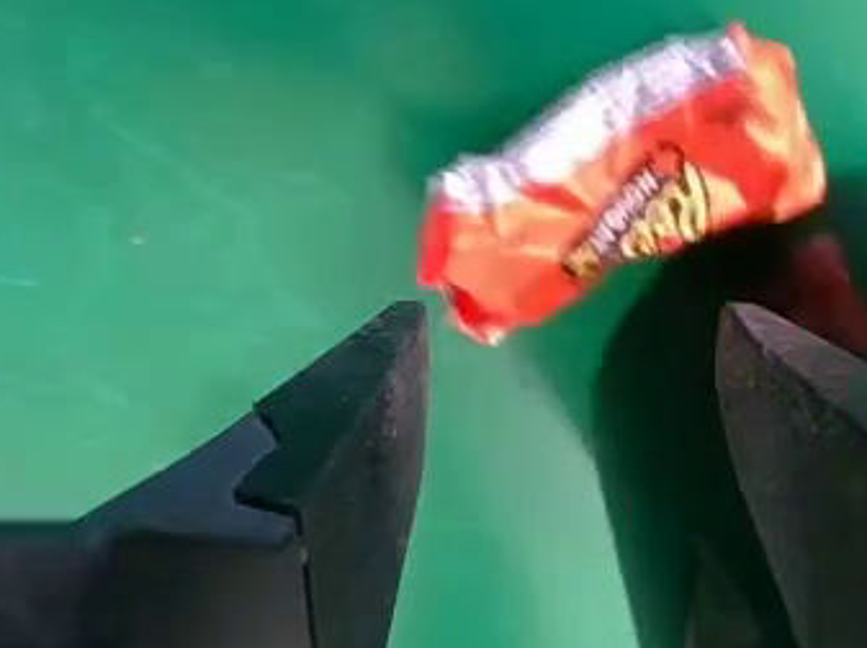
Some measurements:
In real life, the orange candy wrapper at pixel (670, 158) is about 0.072 meters long.
From the image, the width of the orange candy wrapper at pixel (670, 158) is estimated at 0.031 meters.
